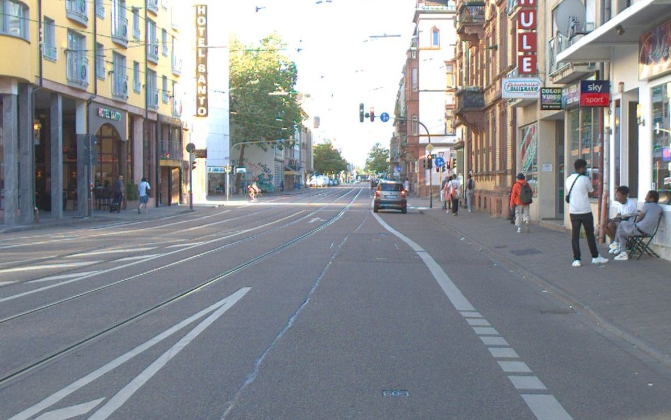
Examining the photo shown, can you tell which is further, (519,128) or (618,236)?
(519,128)

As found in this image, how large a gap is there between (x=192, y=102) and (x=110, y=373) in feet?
201

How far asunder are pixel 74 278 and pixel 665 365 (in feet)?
33.4

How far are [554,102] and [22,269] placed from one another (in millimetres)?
14567

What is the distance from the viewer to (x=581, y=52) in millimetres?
20904

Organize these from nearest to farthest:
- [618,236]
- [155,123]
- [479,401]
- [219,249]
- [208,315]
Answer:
1. [479,401]
2. [208,315]
3. [618,236]
4. [219,249]
5. [155,123]

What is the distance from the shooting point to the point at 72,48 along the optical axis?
42.2m

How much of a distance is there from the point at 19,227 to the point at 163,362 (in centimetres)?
2721

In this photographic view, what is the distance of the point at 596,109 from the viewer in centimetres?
2590

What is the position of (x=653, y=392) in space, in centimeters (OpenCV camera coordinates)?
(248, 135, 739)

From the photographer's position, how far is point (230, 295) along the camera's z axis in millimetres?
13384

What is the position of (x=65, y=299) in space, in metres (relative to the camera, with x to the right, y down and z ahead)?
(-3.64, 1.15, 13.27)

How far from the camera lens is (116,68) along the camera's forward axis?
49075mm

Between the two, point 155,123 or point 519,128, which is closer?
point 519,128

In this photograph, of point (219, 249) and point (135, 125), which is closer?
point (219, 249)

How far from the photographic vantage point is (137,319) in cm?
1122

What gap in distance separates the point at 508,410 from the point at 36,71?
110 ft

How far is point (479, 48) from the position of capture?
1838 inches

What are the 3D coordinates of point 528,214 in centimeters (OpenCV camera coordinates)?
(545, 13, 2705)

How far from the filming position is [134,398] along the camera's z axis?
7073 millimetres

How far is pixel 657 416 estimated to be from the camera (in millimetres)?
6675

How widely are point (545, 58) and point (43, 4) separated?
20.0m

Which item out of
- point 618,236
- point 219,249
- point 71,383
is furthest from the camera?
point 219,249
